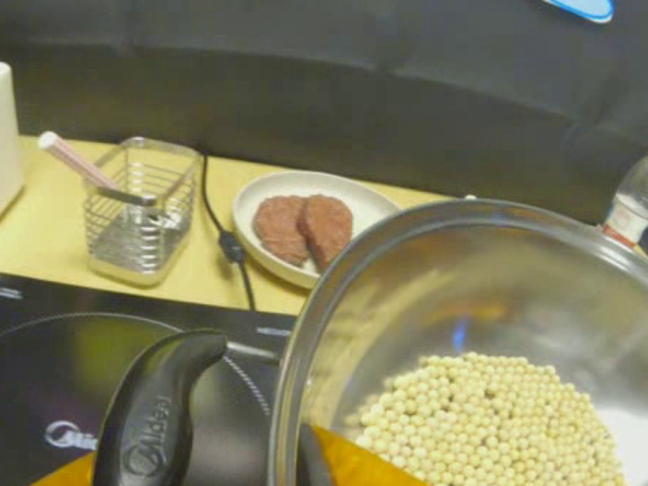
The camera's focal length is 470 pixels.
Which has the larger depth value, the surface at (541, 183) or the surface at (286, 250)? Reply in plain English.
The surface at (541, 183) is further.
What is the Euclidean distance between the surface at (409, 374) and the surface at (75, 130)? Reply in plain English.
Straight line: 527 millimeters.
Tell me which of the surface at (409, 374) and the surface at (110, 146) is more distant from the lens. Reply in plain English.
the surface at (110, 146)
Tell me which of the surface at (46, 462) and the surface at (75, 130) sits nearer to the lens. Reply in plain English.
It's the surface at (46, 462).
